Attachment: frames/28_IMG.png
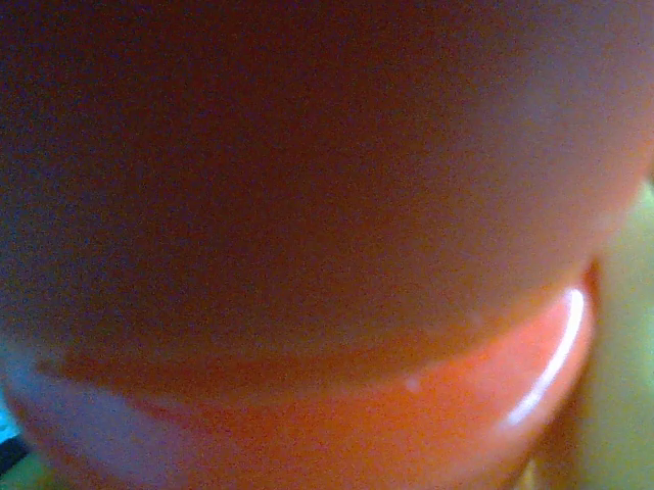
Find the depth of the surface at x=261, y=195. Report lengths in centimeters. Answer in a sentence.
The camera is separated from the surface at x=261, y=195 by 4.2 cm.
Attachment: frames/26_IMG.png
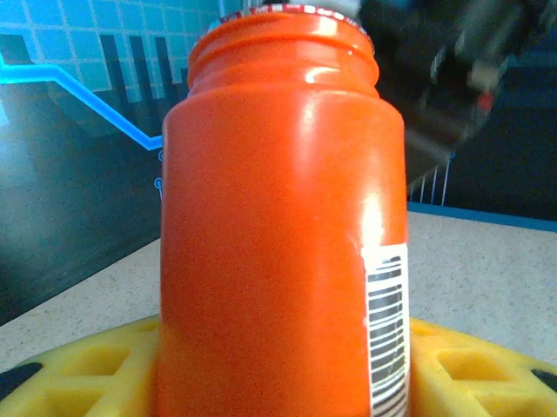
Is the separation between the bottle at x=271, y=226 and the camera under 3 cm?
no
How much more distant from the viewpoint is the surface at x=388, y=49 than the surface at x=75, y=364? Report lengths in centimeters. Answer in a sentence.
Relative to the camera, the surface at x=388, y=49 is deeper than the surface at x=75, y=364 by 7.1 cm.
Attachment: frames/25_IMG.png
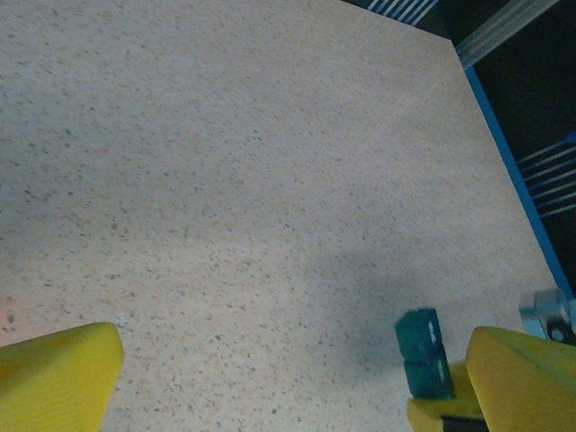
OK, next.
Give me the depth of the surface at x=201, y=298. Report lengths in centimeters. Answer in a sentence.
Along the camera's viewing axis, the surface at x=201, y=298 is 28.2 cm out.
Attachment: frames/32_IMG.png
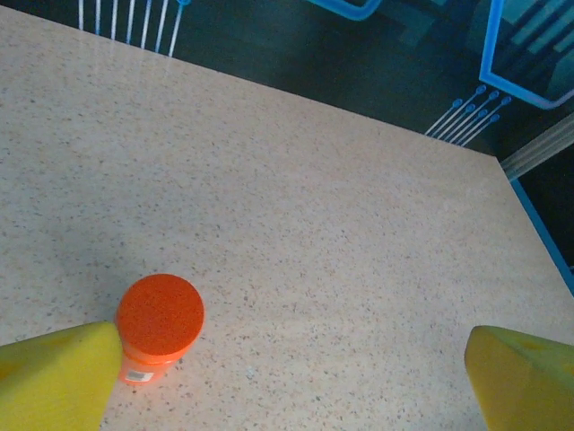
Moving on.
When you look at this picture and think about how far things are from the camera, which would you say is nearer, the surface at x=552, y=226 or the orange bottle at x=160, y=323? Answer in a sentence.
Checking the surface at x=552, y=226 against the orange bottle at x=160, y=323, the one with less depth is the orange bottle at x=160, y=323.
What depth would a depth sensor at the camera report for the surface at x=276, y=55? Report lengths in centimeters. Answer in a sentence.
The camera is separated from the surface at x=276, y=55 by 51.5 cm.
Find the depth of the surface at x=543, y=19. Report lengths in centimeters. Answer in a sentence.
The distance between the lens and the surface at x=543, y=19 is 52.3 cm.
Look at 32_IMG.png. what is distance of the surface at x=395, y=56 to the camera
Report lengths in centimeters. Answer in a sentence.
The z-distance from the camera to the surface at x=395, y=56 is 54.4 cm.
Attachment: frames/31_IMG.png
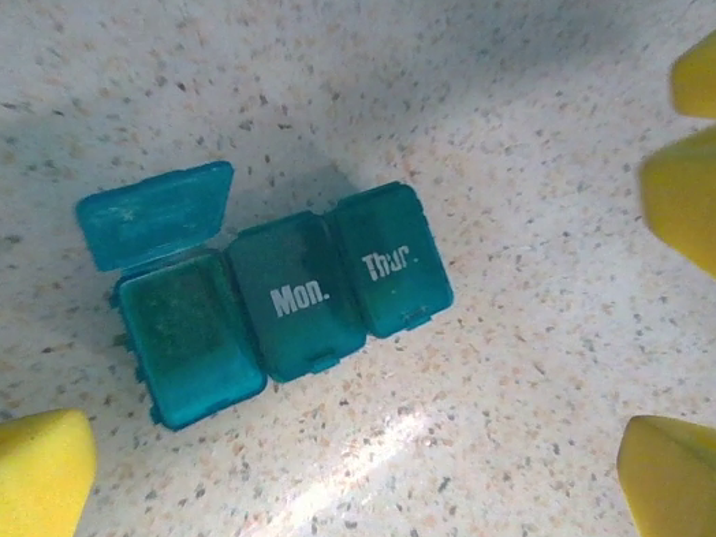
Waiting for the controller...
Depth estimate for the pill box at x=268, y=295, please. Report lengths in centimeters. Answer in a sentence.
Relative to the camera, the pill box at x=268, y=295 sits at a depth of 13.4 cm.
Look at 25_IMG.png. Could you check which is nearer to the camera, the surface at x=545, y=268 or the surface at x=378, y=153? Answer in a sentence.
In the comparison between the surface at x=545, y=268 and the surface at x=378, y=153, the closer to the camera is the surface at x=378, y=153.
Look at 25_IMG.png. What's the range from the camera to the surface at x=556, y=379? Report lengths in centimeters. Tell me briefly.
The depth of the surface at x=556, y=379 is 6.3 cm.
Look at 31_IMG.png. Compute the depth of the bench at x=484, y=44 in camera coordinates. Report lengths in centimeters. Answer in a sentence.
The bench at x=484, y=44 appears at a camera distance of 19.7 cm.
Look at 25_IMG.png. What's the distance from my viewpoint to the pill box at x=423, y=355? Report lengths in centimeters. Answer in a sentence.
The estimated depth of the pill box at x=423, y=355 from the camera is 24.0 cm.
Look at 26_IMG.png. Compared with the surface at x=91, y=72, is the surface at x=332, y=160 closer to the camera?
yes
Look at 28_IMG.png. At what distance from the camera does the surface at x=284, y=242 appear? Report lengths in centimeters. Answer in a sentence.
Seen from the camera, the surface at x=284, y=242 lies at a depth of 4.4 cm.
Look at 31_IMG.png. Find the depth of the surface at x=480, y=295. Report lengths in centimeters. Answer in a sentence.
From where the picture was taken, the surface at x=480, y=295 is about 18.8 cm away.
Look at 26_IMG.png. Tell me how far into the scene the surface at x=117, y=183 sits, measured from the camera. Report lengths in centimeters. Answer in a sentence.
The image puts the surface at x=117, y=183 at a depth of 46.8 cm.
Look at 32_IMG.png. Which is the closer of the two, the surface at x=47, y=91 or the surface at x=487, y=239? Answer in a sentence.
Of the surface at x=47, y=91 and the surface at x=487, y=239, the shallower in depth is the surface at x=47, y=91.
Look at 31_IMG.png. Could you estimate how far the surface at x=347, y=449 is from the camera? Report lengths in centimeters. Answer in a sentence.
The z-distance from the camera to the surface at x=347, y=449 is 16.4 cm.
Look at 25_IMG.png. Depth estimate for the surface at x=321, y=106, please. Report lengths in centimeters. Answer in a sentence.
The camera is separated from the surface at x=321, y=106 by 43.5 cm.
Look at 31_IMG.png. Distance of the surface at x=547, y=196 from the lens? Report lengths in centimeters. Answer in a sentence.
The camera is separated from the surface at x=547, y=196 by 20.4 cm.
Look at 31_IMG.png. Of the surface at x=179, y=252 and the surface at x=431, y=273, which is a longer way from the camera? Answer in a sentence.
Measured from the camera, the farther of the surface at x=179, y=252 and the surface at x=431, y=273 is the surface at x=431, y=273.
